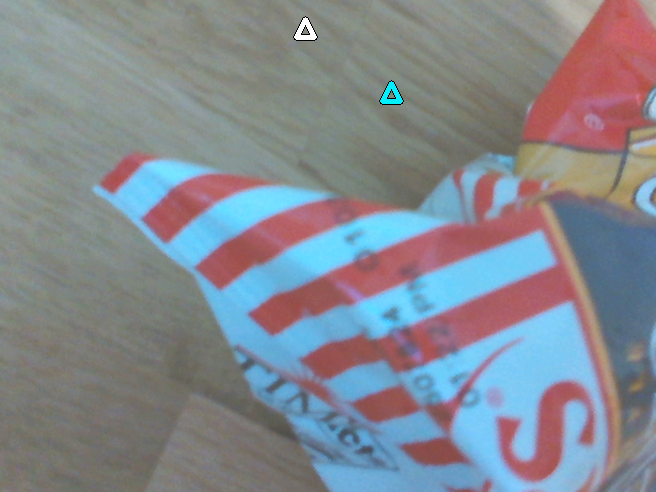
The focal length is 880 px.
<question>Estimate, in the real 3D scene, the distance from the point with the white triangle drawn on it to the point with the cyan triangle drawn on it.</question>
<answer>0.024 m</answer>
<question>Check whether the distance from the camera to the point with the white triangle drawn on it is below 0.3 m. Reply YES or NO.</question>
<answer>YES</answer>
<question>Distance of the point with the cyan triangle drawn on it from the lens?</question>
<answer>0.192 m</answer>
